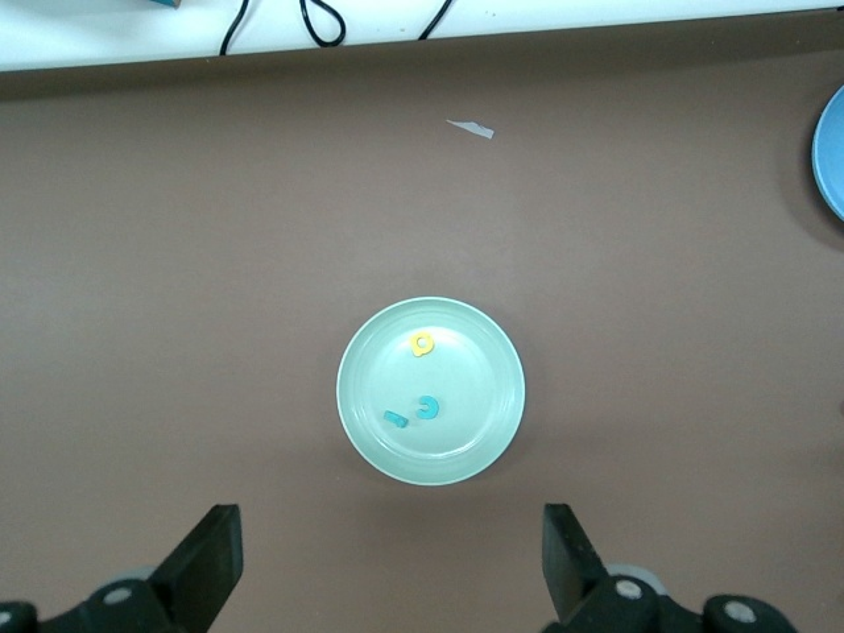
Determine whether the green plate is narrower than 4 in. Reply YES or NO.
NO
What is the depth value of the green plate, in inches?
21.9
